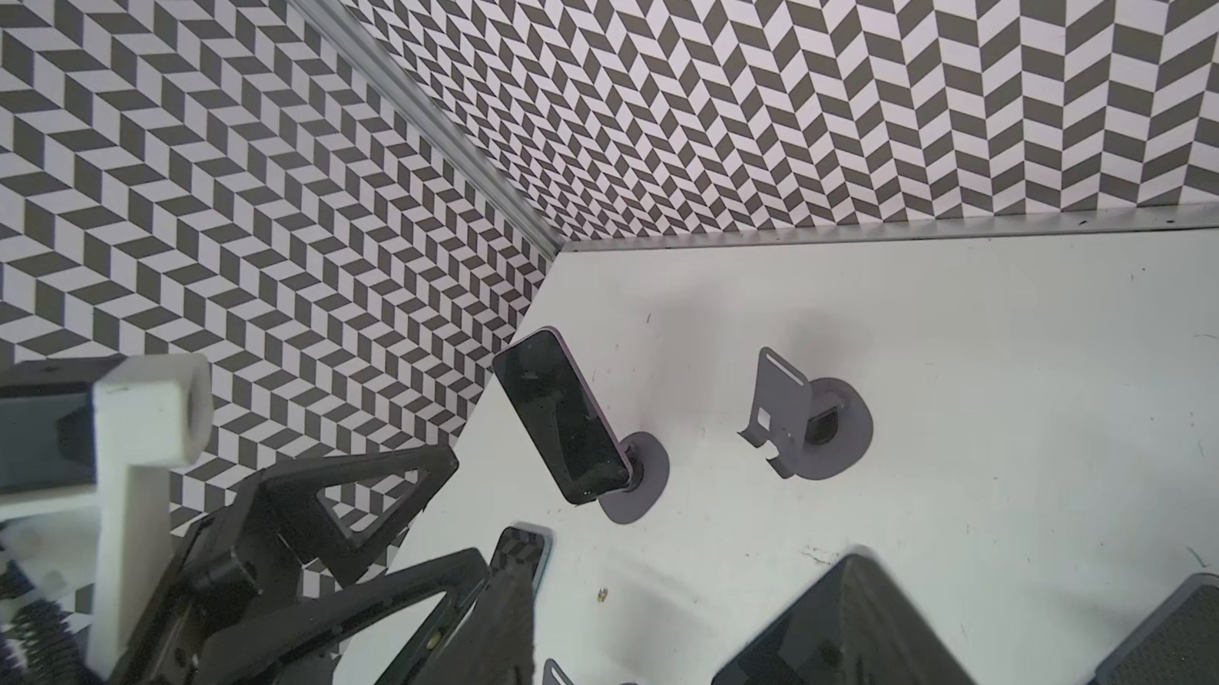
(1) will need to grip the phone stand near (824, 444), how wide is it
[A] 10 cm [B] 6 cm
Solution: A
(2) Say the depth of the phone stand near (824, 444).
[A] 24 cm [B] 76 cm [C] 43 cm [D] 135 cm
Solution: C
